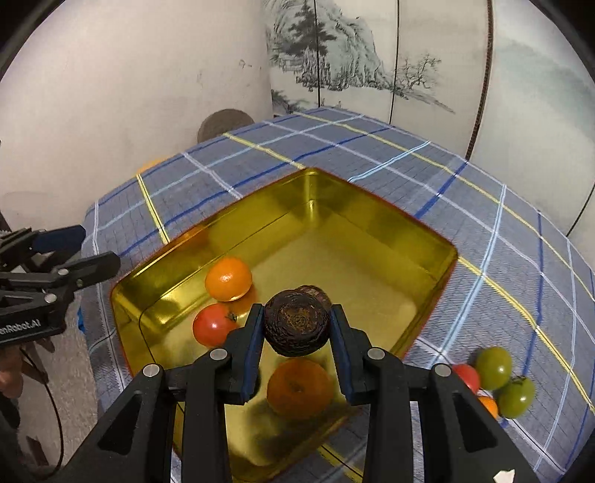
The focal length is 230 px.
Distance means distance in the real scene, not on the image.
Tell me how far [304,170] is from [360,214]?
0.242ft

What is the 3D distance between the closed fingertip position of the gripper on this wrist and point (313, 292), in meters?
0.03

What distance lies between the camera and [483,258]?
0.20 m

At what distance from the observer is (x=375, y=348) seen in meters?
0.08

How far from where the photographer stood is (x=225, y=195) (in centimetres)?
29.2

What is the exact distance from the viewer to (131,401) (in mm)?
47

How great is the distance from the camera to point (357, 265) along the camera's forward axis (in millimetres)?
207

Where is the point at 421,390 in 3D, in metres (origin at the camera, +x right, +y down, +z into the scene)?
(0.044, 0.049, 0.060)

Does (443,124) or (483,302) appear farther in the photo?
(443,124)

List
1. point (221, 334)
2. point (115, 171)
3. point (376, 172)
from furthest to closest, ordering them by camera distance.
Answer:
point (115, 171), point (376, 172), point (221, 334)

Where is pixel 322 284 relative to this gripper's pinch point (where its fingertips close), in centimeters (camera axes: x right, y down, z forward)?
(2.3, -0.8, 6.7)

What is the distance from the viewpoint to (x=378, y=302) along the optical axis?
180mm

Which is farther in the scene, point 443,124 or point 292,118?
point 443,124

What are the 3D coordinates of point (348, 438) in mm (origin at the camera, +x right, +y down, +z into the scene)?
(35, 125, 112)

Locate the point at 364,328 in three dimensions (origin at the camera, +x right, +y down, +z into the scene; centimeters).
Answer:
(5.4, 6.0, 16.6)

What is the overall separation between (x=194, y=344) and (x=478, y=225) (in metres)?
0.36

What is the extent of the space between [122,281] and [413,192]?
1.154ft

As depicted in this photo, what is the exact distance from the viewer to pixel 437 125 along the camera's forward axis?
0.67 metres

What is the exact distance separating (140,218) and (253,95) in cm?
161.0

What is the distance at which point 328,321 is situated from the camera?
107mm

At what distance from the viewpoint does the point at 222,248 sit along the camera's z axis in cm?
21.5

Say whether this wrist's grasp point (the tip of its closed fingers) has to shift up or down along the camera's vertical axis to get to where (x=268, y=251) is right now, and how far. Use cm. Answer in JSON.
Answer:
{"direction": "up", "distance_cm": 3.7}

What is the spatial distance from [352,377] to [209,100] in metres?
1.73

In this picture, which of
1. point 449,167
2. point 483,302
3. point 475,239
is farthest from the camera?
point 449,167

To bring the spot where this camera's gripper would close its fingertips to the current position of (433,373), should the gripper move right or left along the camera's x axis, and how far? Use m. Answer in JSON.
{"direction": "right", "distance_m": 0.048}

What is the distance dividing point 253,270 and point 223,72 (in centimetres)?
166.0

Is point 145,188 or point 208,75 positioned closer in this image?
point 145,188
